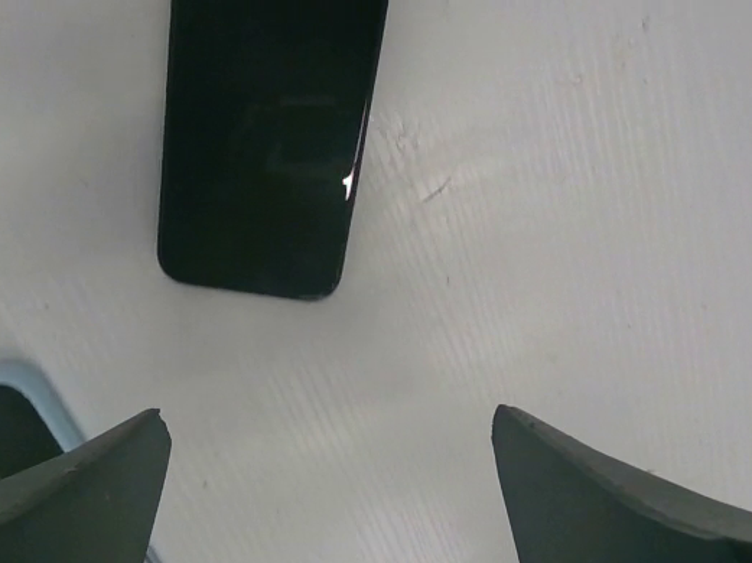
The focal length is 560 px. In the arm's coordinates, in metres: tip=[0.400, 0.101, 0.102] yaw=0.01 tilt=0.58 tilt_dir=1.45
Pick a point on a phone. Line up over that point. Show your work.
Phone: at (270, 78)
Spot straight below the gripper: (314, 331)
Error right in the image: about -0.014 m
Error up in the image: about 0.094 m
Image right, in the arm's axes = (cos(yaw), sin(yaw)) = (cos(0.01), sin(0.01)) = (1.000, 0.010)
Image up, in the arm's axes = (-sin(yaw), cos(yaw)) = (-0.010, 1.000)
Move = error right * image right + error up * image up = -0.014 * (1.000, 0.010) + 0.094 * (-0.010, 1.000) = (-0.015, 0.094) m
Target = tip + move = (0.400, 0.101) + (-0.015, 0.094) = (0.385, 0.195) m
Length of the move = sqrt((-0.015)^2 + 0.094^2) = 0.095 m
Lined up before the move (within 0.02 m)? 0.095 >= 0.02, so no
